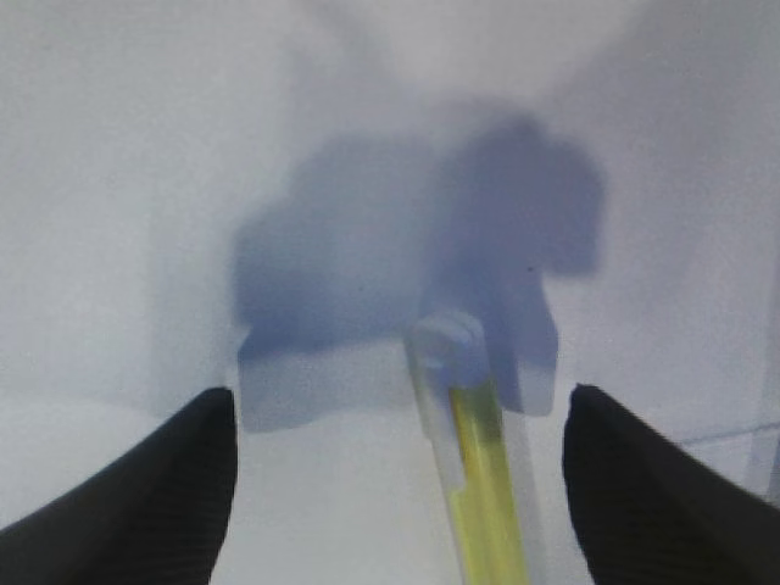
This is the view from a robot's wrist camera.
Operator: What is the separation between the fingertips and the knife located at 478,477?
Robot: Looks like 2 cm.
